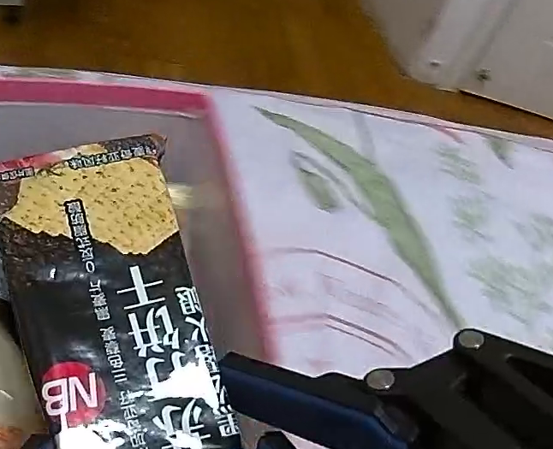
measured depth of the black cracker packet seen at (111, 302):
6.5 in
camera-to-floral bedspread seen at (531, 251) distance:
20.1 in
distance camera to pixel (389, 305):
16.6 in
pixel (496, 157) or pixel (532, 116) farther away:
pixel (532, 116)
the black cracker packet seen at (111, 302) / the floral bedspread seen at (531, 251) distance:
17.0 in
camera-to-pixel (494, 19) distance:
53.6 in
pixel (188, 291) depth:
6.8 in
